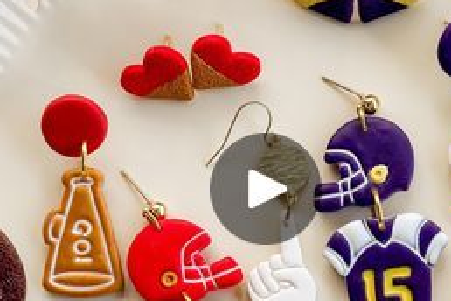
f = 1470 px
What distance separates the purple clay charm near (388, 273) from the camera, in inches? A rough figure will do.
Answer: approximately 12in
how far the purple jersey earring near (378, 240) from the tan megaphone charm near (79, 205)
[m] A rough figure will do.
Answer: approximately 0.06m
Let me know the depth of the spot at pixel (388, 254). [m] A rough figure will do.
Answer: approximately 0.30m
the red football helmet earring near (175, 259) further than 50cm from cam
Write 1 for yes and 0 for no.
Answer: 0
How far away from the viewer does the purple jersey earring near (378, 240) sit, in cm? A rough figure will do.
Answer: approximately 30cm
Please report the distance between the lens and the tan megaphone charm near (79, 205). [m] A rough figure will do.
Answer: approximately 0.31m
